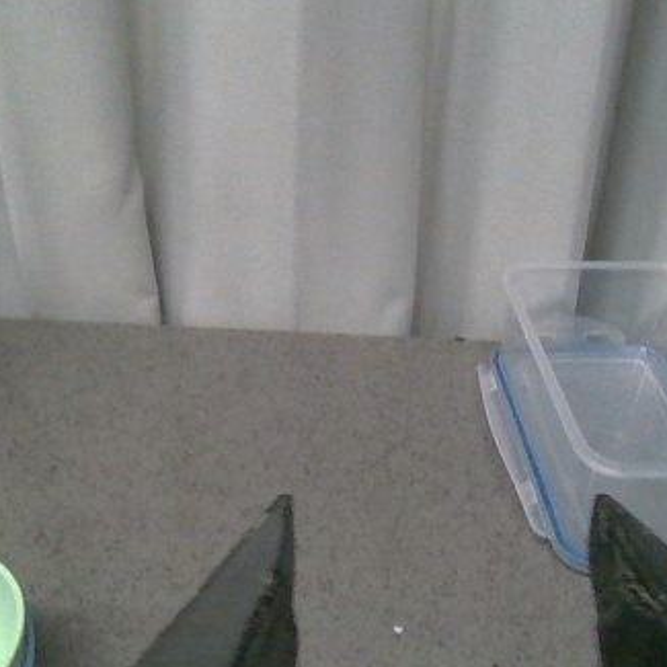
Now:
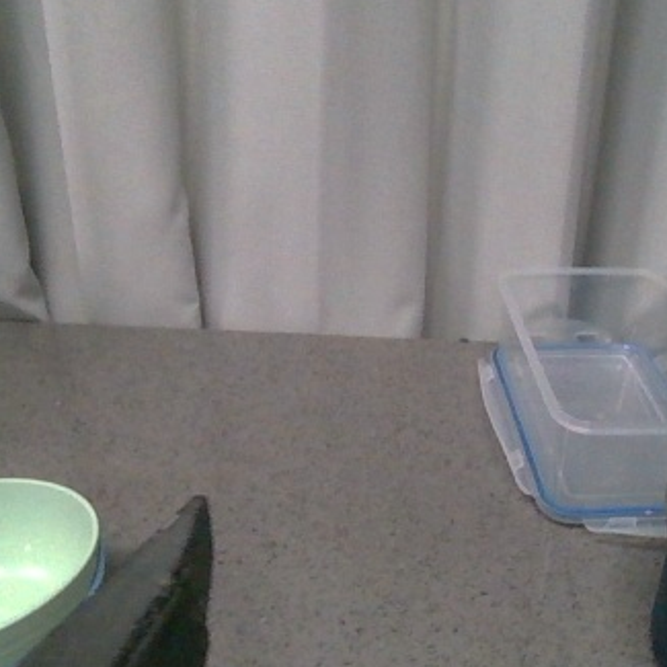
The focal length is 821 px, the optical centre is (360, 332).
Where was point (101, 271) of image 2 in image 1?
[43, 261]
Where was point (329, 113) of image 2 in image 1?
[307, 80]
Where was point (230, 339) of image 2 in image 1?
[194, 338]
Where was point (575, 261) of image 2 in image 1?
[586, 254]
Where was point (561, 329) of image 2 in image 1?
[569, 328]
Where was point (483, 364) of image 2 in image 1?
[483, 370]
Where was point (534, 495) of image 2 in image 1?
[549, 537]
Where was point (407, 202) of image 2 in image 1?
[397, 184]
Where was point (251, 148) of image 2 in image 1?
[215, 120]
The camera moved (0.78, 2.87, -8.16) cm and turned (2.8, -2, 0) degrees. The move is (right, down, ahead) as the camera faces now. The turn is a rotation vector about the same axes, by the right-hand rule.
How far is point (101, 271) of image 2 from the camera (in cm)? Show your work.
Same point in image 1: (43, 261)
Lens distortion: small
Without the rotation = (43, 261) rotated by (-2.8, 2, 0) degrees = (76, 302)
Disparity in y = 302 − 271 = 31 px
Pixels from centre = 302 − 332 = -30 px
Depth = (focal length × move down − pixels from centre × move ahead) ÷ disparity = (821 × 2.87 − (-30) × (-8.16)) ÷ 31 = (2356.27 − 244.8) ÷ 31 = 2111.47 ÷ 31 = 68.1 cm
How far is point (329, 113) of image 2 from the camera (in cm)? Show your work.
Same point in image 1: (307, 80)
Lens distortion: small
Without the rotation = (307, 80) rotated by (-2.8, 2, 0) degrees = (336, 124)
Disparity in y = 124 − 113 = 11 px
Pixels from centre = 124 − 332 = -208 px
Depth = (focal length × move down − pixels from centre × move ahead) ÷ disparity = (821 × 2.87 − (-208) × (-8.16)) ÷ 11 = (2356.27 − 1697.28) ÷ 11 = 658.99 ÷ 11 = 59.9 cm
